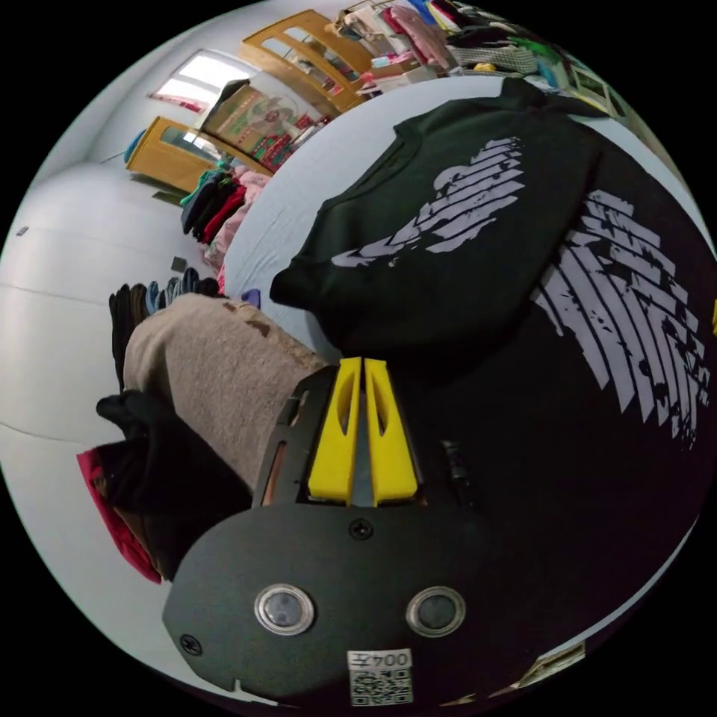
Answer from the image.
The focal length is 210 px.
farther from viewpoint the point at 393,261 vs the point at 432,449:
The point at 393,261.
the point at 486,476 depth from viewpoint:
0.134 metres.
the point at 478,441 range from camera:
0.142 metres.
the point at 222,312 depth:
0.167 metres.
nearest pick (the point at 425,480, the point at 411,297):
The point at 425,480.
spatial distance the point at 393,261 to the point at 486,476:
0.215 metres.
